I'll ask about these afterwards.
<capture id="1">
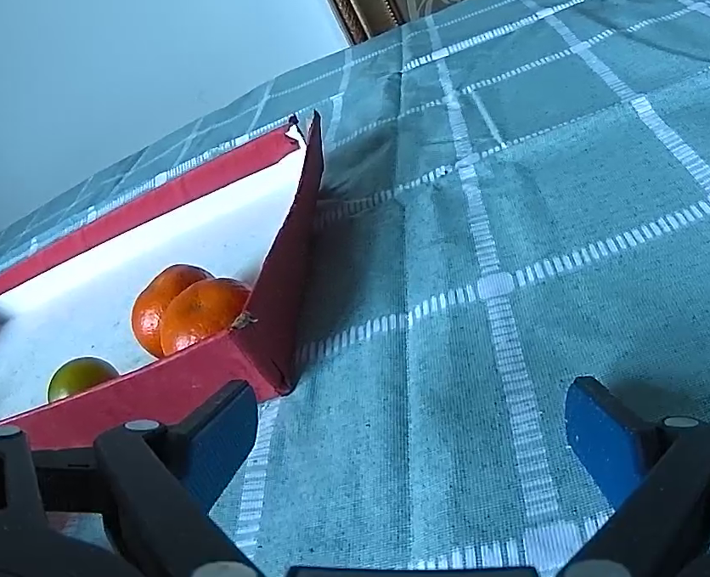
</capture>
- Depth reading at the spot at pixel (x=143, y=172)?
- 0.626 metres
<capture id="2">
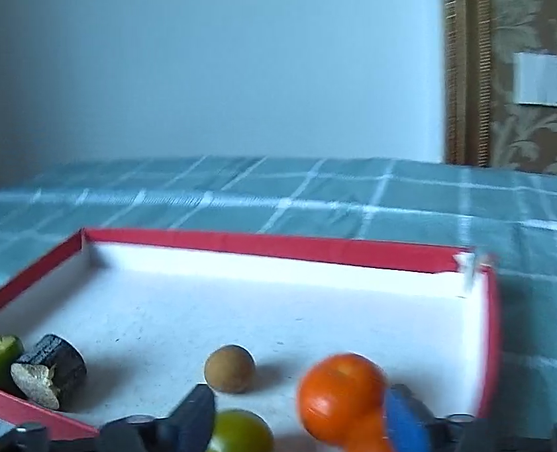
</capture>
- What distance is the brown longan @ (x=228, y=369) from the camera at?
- 0.246 metres
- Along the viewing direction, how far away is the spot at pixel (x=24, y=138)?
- 0.926 metres
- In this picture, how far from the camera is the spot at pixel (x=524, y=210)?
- 0.451 metres
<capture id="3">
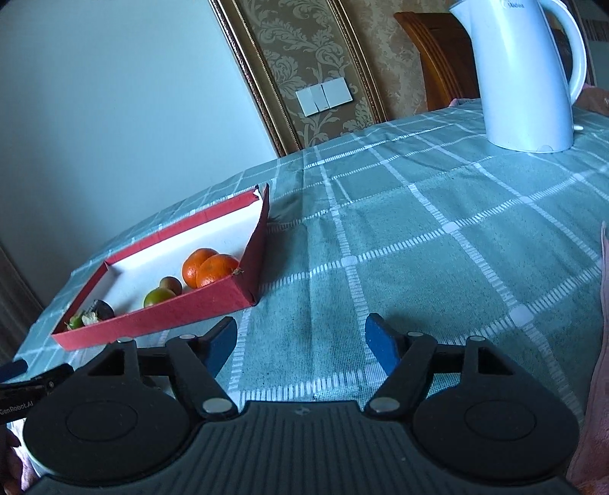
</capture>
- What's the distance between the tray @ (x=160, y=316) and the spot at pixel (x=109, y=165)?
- 0.845 metres
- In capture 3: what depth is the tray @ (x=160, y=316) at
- 0.227 metres
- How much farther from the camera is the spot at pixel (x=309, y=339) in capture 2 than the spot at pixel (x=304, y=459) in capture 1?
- 0.090 metres
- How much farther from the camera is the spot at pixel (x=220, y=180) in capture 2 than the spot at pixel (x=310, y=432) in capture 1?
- 0.392 metres
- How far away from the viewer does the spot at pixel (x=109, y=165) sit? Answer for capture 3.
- 0.777 metres
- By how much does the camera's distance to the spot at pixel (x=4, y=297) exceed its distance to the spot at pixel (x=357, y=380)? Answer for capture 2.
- 0.112 metres
